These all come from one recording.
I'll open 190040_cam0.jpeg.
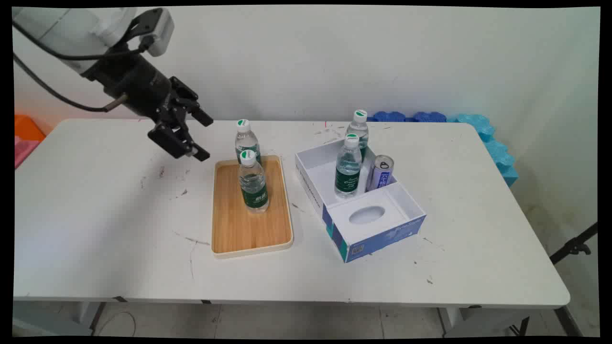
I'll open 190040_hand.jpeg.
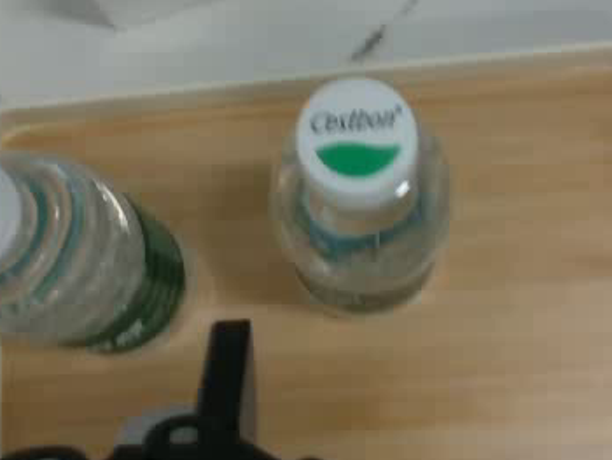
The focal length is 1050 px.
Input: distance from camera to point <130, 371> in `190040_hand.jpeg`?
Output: 44.5cm
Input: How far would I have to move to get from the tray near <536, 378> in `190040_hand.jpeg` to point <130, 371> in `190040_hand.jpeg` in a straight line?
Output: 16.8cm
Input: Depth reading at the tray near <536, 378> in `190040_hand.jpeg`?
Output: 43.2cm
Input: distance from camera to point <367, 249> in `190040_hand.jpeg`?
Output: 31.7cm
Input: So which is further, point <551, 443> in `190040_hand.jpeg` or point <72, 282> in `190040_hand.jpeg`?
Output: point <551, 443> in `190040_hand.jpeg`
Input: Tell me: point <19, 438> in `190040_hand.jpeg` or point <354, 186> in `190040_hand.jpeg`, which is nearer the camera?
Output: point <354, 186> in `190040_hand.jpeg`
